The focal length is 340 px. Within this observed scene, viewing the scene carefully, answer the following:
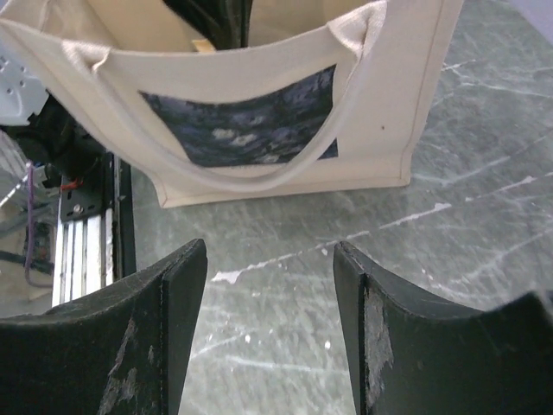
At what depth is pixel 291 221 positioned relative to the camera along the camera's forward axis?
465mm

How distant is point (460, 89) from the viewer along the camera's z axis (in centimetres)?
52.2

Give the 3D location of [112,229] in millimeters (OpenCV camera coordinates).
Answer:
(-256, 37, 508)

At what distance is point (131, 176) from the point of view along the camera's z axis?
54.3 cm

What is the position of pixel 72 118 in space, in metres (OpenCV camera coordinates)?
(-0.301, -0.123, 0.481)

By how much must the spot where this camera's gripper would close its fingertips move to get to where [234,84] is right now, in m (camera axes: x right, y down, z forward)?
(-0.032, -0.105, 0.098)

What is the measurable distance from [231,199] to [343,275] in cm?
38.8

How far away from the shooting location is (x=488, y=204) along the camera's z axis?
435 mm

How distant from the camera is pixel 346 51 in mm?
224

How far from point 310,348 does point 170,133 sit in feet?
0.92

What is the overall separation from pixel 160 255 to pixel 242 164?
0.19 meters

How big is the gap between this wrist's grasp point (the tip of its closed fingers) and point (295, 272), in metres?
0.29

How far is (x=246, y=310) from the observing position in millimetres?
421

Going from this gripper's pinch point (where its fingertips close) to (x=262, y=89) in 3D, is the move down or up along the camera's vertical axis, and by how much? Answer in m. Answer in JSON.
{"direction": "up", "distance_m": 0.103}

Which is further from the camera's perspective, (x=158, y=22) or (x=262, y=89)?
(x=158, y=22)

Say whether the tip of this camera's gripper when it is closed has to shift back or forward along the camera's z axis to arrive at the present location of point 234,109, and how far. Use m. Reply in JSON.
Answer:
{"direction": "forward", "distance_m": 0.126}

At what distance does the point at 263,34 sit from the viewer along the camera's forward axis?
40.8 cm

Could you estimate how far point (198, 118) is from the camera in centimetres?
28.9

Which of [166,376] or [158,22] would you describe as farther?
[158,22]

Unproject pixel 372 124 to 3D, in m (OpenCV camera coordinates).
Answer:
(0.093, -0.084, 0.352)

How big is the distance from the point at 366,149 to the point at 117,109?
0.868 ft

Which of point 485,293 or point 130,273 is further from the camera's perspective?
point 130,273

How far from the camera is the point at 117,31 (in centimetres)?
39.2

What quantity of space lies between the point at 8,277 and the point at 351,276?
1.51m

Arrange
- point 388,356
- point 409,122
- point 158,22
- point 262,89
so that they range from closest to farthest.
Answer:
point 388,356
point 262,89
point 409,122
point 158,22

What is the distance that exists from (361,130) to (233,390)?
0.32 metres

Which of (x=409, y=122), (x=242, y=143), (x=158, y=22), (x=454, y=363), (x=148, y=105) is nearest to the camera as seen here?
(x=454, y=363)
